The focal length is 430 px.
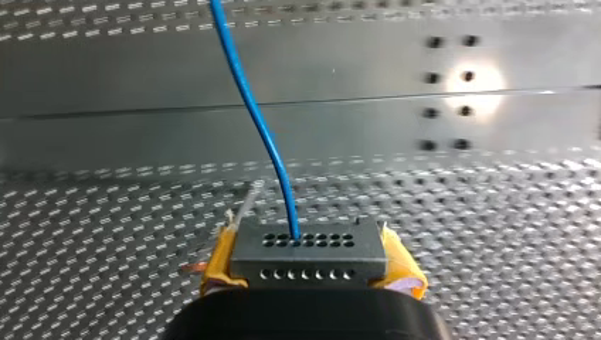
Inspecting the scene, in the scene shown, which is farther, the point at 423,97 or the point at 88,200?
the point at 88,200

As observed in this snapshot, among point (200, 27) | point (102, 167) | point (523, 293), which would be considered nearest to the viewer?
point (200, 27)

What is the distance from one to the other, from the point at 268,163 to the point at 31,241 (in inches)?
9.76

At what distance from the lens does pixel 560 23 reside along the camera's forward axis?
36.8cm

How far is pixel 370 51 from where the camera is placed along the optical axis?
375 millimetres

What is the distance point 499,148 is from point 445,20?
0.12m

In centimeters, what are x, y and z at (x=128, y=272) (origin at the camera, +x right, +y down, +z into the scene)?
(-17.4, 9.1, 42.8)

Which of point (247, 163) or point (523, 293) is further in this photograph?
point (523, 293)

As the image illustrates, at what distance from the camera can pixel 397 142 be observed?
39.5 cm

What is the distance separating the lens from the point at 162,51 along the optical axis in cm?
37.7

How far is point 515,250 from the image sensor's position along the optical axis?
42.0cm

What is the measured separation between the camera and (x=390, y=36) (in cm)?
37.2

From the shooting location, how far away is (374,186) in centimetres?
40.6

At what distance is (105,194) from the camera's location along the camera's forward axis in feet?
1.34

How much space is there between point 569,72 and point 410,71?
140 millimetres

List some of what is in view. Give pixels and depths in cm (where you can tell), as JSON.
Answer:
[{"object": "connector", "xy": [309, 245]}, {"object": "table", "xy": [498, 271], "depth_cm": 42.6}, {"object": "blue cable", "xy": [251, 106]}]

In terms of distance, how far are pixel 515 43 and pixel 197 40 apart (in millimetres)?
276

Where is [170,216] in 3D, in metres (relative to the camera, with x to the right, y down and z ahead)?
(-0.128, 0.033, 0.415)
